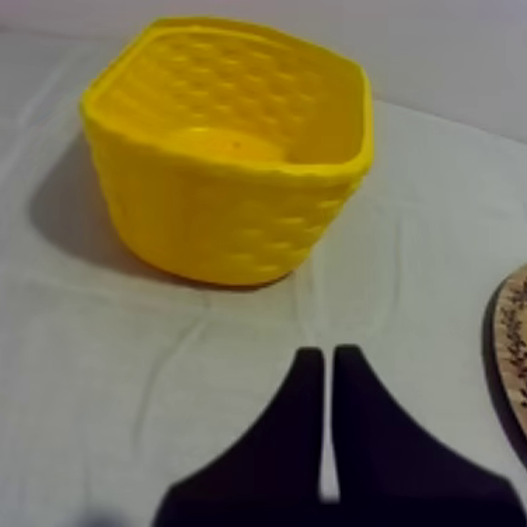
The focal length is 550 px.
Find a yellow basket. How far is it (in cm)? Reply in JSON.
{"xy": [227, 112], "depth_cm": 50.8}
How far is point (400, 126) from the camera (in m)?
0.65
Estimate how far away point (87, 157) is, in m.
0.46
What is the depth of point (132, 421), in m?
0.29
